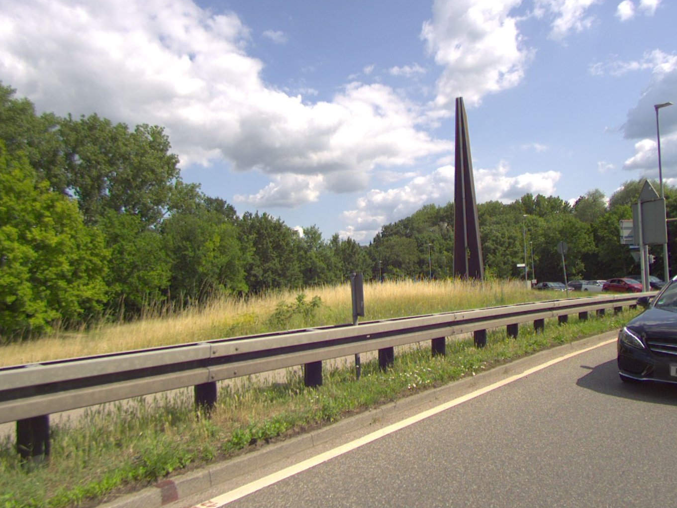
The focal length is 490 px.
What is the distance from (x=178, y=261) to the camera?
193 ft

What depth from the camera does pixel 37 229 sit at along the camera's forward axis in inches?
1469

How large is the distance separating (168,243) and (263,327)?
1913 inches

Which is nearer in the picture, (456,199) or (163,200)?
(456,199)

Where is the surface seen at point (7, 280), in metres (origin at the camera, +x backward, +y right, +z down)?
(-34.35, -22.72, 1.78)

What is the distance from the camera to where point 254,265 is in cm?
6981

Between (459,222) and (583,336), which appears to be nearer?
(583,336)

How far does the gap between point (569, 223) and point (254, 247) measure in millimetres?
47504

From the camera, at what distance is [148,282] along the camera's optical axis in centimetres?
5196

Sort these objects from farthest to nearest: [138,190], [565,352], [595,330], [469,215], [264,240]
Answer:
[138,190] → [264,240] → [469,215] → [595,330] → [565,352]

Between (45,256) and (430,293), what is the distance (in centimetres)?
3231

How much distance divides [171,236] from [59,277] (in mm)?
16321

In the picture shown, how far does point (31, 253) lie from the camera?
4048 cm

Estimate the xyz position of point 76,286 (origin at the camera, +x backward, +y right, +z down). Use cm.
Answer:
(-4115, -2159, 257)

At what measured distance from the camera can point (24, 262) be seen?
36.6 m

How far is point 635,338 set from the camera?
6.27m

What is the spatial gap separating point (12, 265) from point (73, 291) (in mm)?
5609

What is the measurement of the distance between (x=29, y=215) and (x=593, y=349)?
40.3 meters

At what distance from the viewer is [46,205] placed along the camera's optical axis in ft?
125

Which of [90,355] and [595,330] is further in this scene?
[595,330]

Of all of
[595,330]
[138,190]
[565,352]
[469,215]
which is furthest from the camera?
[138,190]

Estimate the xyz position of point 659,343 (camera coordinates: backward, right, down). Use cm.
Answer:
(-585, 387, 104)

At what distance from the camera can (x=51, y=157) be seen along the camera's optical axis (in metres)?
64.7
